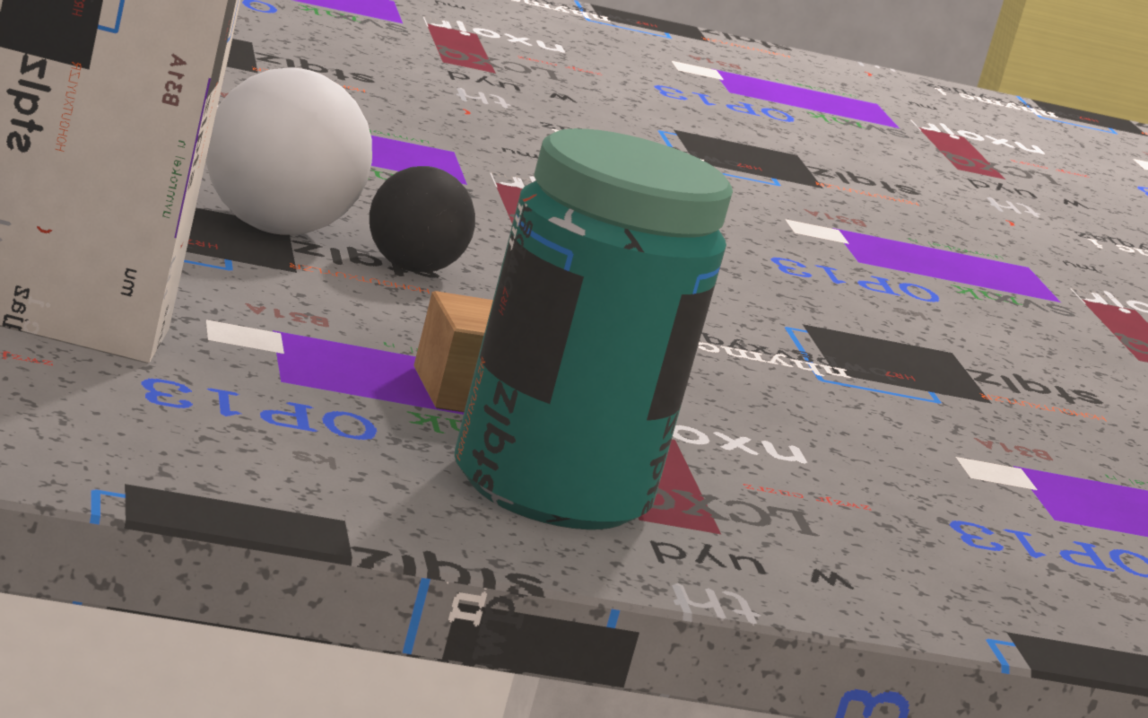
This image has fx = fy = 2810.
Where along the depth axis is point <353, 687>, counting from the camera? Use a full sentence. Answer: Point <353, 687> is at a depth of 243.4 cm.
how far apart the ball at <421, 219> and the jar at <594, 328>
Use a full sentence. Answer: The vector from the ball at <421, 219> to the jar at <594, 328> has a length of 23.2 cm.
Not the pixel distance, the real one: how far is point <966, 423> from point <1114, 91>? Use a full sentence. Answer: From point <966, 423> to point <1114, 91> it is 172.8 cm.
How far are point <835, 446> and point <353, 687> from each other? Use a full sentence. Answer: The real-world distance between point <835, 446> and point <353, 687> is approximately 142.6 cm.
